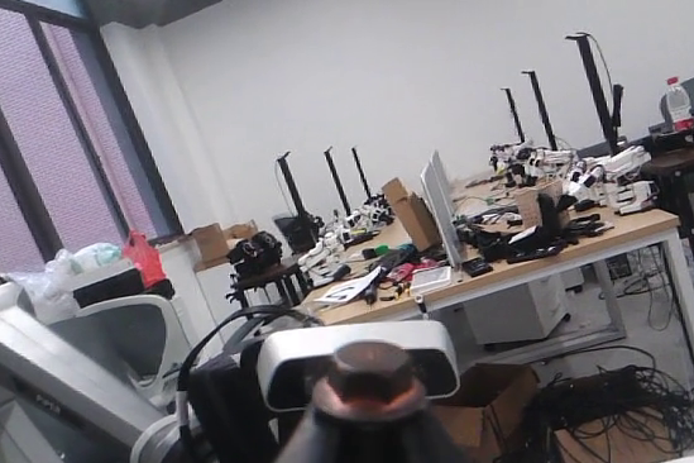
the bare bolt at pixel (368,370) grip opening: 1.4 cm.
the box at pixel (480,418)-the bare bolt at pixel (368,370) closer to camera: The bare bolt.
